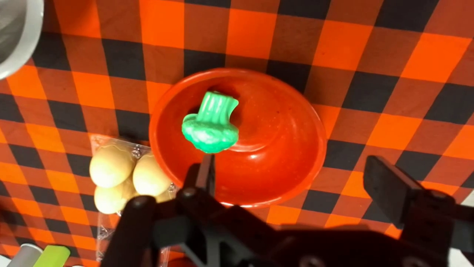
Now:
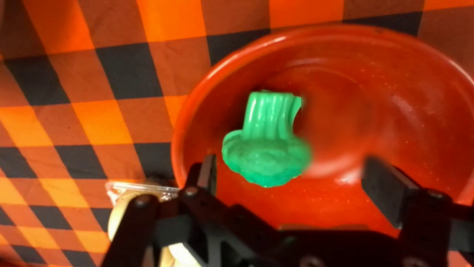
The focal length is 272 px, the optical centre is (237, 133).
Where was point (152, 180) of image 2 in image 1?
[124, 138]
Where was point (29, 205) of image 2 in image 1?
[9, 144]
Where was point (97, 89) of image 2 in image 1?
[96, 66]
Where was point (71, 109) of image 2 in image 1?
[70, 75]
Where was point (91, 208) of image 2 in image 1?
[66, 153]
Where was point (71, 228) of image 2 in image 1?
[43, 168]
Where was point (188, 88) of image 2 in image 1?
[165, 79]
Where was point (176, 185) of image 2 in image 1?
[146, 144]
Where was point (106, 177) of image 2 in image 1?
[86, 130]
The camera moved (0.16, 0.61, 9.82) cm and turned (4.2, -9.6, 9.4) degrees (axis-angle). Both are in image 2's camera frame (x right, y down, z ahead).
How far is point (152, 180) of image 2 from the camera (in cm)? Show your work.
Same point in image 1: (124, 138)
Lens distortion: small
Corrected for the turn = (124, 138) rotated by (-4.2, 9.6, -9.4) degrees = (177, 171)
Disparity in x = 177 − 152 = 25 px
Pixels from centre = 177 − 237 = -60 px
Depth = (focal length × move right − pixels from centre × move ahead) / disparity = (272 × 0.16 − (-60) × 9.82) / 25 = (43.52 − (-589.2)) / 25 = 632.72 / 25 = 25.3 cm
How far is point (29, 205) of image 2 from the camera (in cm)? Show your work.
Same point in image 1: (9, 144)
Lens distortion: small
Corrected for the turn = (9, 144) rotated by (-4.2, 9.6, -9.4) degrees = (81, 192)
Disparity in x = 81 − 29 = 52 px
Pixels from centre = 81 − 237 = -156 px
Depth = (focal length × move right − pixels from centre × move ahead) / disparity = (272 × 0.16 − (-156) × 9.82) / 52 = (43.52 − (-1531.92)) / 52 = 1575.44 / 52 = 30.3 cm
